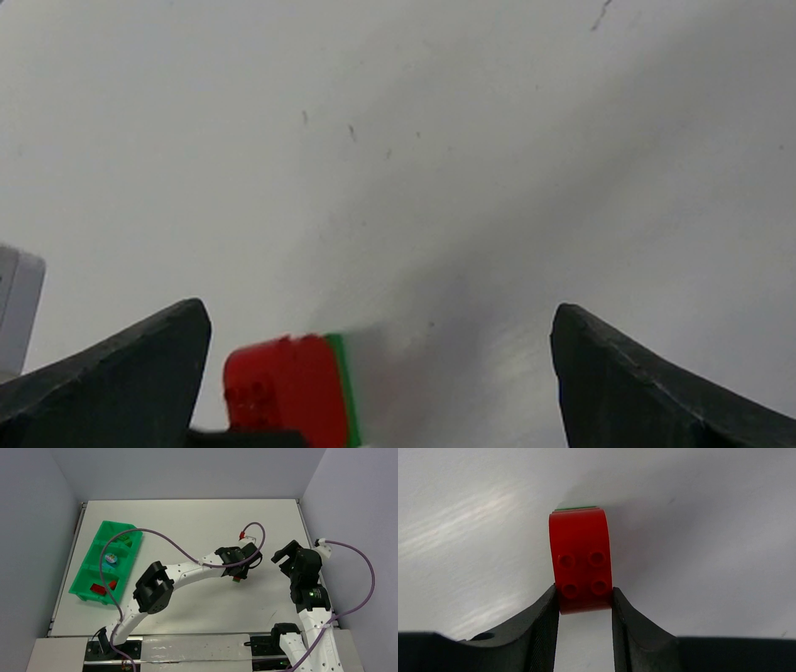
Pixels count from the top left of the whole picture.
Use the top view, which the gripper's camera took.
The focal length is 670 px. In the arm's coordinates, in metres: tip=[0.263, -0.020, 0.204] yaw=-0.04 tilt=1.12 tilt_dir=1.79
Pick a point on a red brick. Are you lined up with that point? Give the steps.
Red brick: pixel (289, 389)
Where the gripper would land if lowered straight down: (585, 340)
Offset right in the image ~ -0.124 m
Offset up in the image ~ -0.022 m
Image right, in the arm's axes = (cos(yaw), sin(yaw)) = (cos(-0.04), sin(-0.04)) = (0.999, -0.040)
Image up, in the arm's axes = (-sin(yaw), cos(yaw)) = (0.040, 0.999)
Move = offset right * image right + offset up * image up = -0.124 * (0.999, -0.040) + (-0.022) * (0.040, 0.999) = (-0.125, -0.017) m
New position = tip + move = (0.263, -0.020) + (-0.125, -0.017) = (0.138, -0.037) m
Distance to move = sqrt((-0.125)**2 + (-0.017)**2) = 0.126 m
Lined up (within 0.02 m)? 0.126 >= 0.02, so no
